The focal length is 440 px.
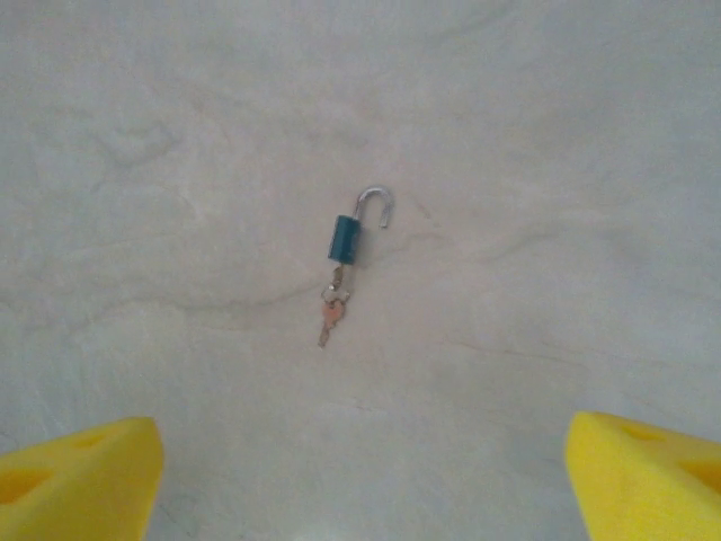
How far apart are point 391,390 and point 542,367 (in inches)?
3.12

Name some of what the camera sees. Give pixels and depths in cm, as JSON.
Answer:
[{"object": "small teal padlock", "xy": [346, 239], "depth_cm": 24.8}, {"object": "key", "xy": [329, 317], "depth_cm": 26.2}]

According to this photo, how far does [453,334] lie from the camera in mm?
237

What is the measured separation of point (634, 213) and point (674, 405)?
3.57 inches

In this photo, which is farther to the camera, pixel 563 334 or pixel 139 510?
pixel 563 334

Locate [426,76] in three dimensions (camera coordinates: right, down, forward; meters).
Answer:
(0.042, -0.116, 0.261)

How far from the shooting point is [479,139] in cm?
24.5

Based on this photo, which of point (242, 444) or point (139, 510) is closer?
point (139, 510)

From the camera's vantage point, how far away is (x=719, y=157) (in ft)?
0.67

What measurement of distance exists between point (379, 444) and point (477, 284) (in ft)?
0.34

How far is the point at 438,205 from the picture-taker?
9.78 inches

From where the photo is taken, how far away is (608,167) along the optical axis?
22.1 cm

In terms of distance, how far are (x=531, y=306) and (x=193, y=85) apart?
27.8 centimetres

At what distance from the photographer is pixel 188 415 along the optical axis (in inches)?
11.32

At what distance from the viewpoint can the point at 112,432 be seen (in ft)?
0.27

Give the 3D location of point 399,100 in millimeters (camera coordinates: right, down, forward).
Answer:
(27, -103, 265)

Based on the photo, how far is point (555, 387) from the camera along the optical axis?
216 mm

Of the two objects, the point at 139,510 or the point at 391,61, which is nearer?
the point at 139,510
